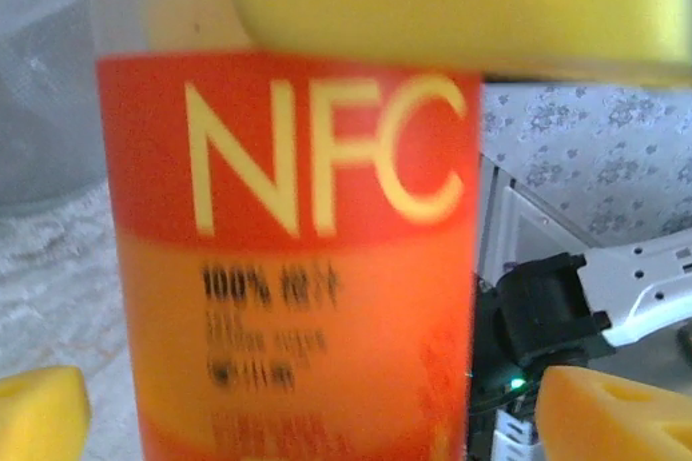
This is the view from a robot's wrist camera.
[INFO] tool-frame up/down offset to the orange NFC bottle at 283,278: up by 3 centimeters
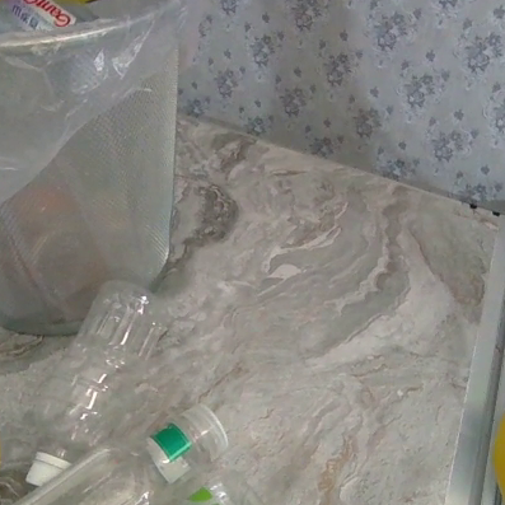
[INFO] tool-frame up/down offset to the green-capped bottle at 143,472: down by 24 centimeters
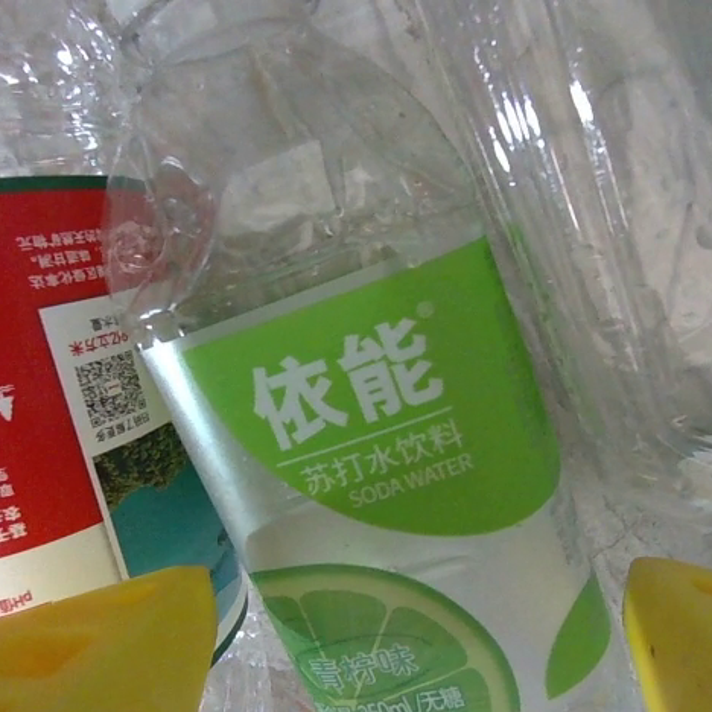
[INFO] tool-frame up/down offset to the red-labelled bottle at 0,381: up by 3 centimeters
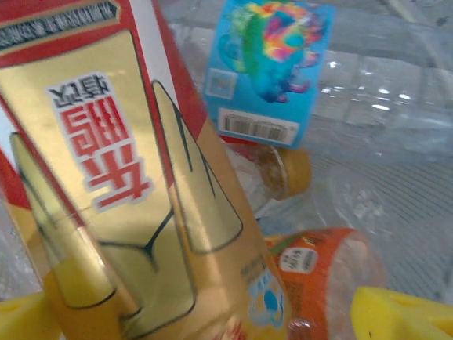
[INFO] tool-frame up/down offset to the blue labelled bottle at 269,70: up by 6 centimeters
